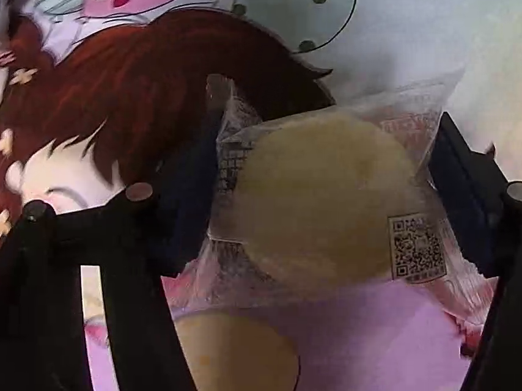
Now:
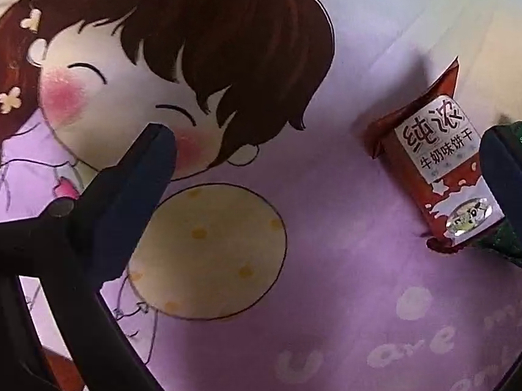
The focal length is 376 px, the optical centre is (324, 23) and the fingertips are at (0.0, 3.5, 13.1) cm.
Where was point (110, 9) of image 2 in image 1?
[79, 125]
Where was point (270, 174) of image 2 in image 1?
[277, 299]
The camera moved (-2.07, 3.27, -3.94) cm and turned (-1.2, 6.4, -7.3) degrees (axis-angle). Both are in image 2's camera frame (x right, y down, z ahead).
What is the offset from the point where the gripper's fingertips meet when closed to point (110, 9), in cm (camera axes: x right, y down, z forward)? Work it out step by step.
In image 1: (79, 125)
Lens distortion: too large to triangulate
Depth by eye ≈ 16.0 cm
Right of the camera ≈ -10.3 cm
Down from the camera ≈ -0.7 cm
Offset = (right, down, depth) − fingertips = (-10.3, -0.7, 16.0) − (0.0, 3.5, 13.1) = (-10.3, -4.2, 2.9) cm
Between the fingers? no
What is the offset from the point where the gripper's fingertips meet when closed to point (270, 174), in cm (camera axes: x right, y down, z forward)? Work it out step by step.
In image 1: (277, 299)
Lens distortion: too large to triangulate
Depth by eye ≈ 15.1 cm
Right of the camera ≈ -2.3 cm
Down from the camera ≈ 6.5 cm
Offset = (right, down, depth) − fingertips = (-2.3, 6.5, 15.1) − (0.0, 3.5, 13.1) = (-2.3, 3.0, 2.0) cm
Between the fingers? no
